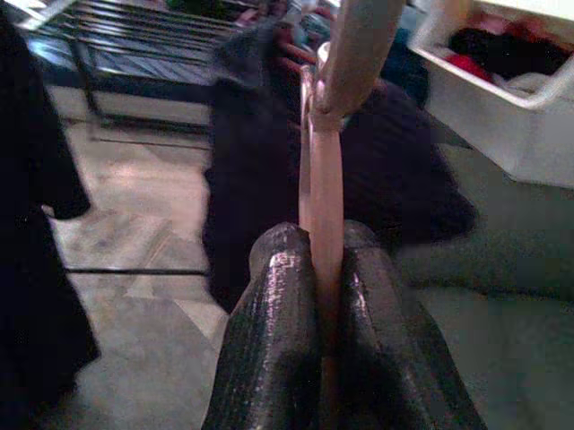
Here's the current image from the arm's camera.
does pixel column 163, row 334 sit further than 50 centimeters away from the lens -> Yes
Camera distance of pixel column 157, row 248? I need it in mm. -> 1032
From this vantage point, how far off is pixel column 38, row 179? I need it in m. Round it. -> 0.46
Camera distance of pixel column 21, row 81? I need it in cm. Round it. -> 40
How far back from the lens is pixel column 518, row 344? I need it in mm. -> 477
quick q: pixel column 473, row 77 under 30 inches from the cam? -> Yes
